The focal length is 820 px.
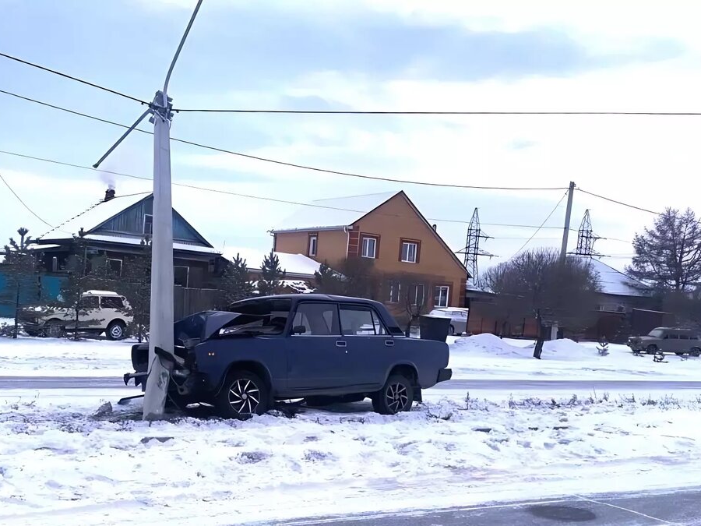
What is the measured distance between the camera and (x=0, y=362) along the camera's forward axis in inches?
727

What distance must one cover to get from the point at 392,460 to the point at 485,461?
113 cm

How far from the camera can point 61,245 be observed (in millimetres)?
39909

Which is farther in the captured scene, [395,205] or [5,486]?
[395,205]

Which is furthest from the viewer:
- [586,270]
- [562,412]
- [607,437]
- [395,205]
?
[395,205]

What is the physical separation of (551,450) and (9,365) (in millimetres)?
12890

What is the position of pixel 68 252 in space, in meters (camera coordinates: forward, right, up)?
(36.42, -12.64, 0.45)

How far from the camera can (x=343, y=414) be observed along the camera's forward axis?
11486 mm

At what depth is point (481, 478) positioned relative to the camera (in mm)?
8520

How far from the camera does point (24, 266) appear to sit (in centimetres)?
2410

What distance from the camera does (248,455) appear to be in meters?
8.35

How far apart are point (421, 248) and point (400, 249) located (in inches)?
57.4

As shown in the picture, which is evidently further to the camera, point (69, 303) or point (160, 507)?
point (69, 303)

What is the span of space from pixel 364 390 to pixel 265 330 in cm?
178

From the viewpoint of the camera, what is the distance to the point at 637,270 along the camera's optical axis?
65.6 meters

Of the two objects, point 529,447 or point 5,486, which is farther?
point 529,447

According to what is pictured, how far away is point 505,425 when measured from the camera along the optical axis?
11.1 meters

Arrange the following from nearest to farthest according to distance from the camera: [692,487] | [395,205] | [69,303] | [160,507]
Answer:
[160,507] → [692,487] → [69,303] → [395,205]

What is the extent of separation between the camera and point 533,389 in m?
18.8

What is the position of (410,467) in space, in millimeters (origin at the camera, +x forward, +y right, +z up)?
(8679, 629, -2165)

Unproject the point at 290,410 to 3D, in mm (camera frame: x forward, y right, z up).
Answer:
(11246, -831, -2025)

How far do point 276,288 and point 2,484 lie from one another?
2280 cm

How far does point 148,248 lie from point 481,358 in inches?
493
